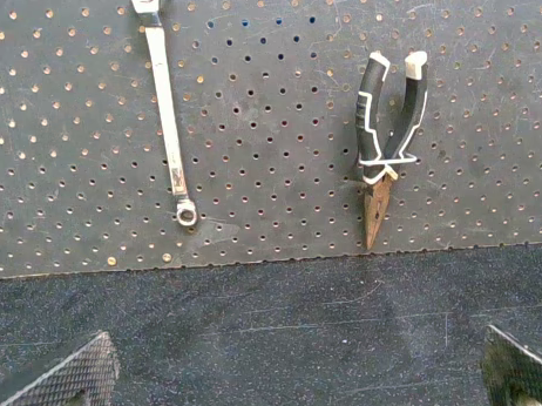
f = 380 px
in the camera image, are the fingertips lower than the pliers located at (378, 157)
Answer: Yes.
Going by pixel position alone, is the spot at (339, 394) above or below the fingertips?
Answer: Below.
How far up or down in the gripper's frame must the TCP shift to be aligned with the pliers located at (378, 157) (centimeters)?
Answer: Down by 2.4 centimeters.
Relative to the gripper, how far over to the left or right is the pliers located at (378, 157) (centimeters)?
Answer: Right by 5.8 centimeters.
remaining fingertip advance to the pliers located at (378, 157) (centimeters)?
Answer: 22.6 centimeters.
